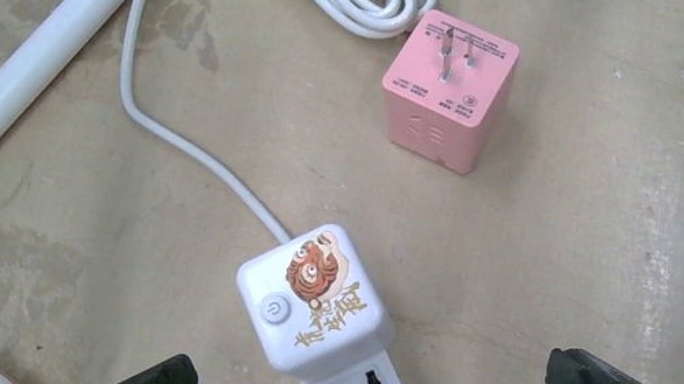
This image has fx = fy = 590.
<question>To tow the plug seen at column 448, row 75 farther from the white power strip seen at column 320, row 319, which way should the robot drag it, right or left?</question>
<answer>right</answer>
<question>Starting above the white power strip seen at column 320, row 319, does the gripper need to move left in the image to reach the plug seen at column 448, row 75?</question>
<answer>no</answer>
